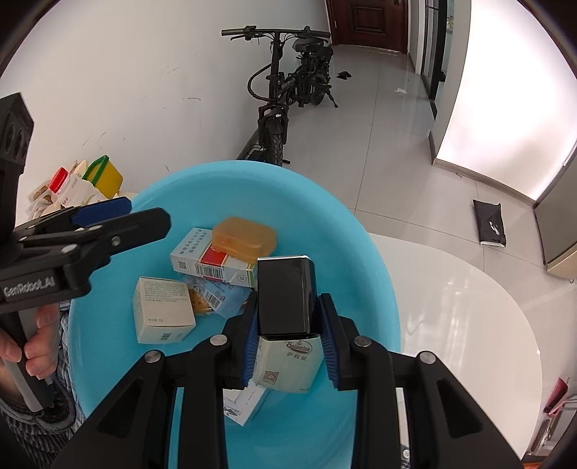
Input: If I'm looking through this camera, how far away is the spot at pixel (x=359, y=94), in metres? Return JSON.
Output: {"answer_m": 1.612}
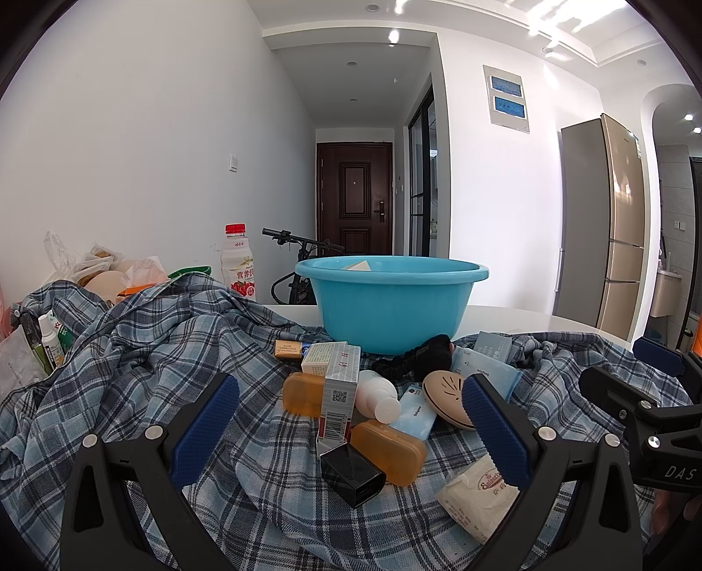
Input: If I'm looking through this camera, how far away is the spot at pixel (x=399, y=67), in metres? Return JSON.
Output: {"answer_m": 1.870}
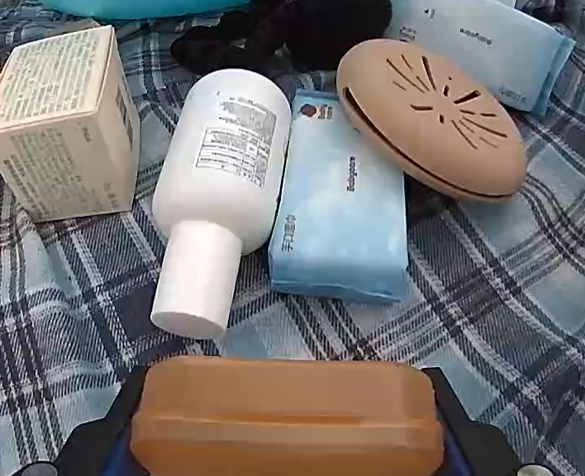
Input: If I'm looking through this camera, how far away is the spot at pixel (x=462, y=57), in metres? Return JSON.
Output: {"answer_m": 0.205}
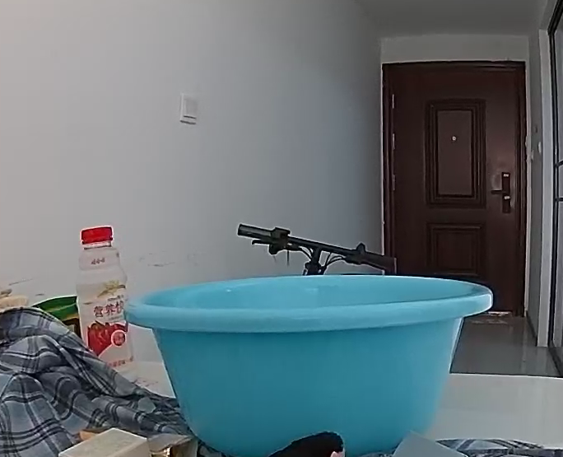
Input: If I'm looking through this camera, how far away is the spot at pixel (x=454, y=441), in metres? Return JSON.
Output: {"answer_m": 0.316}
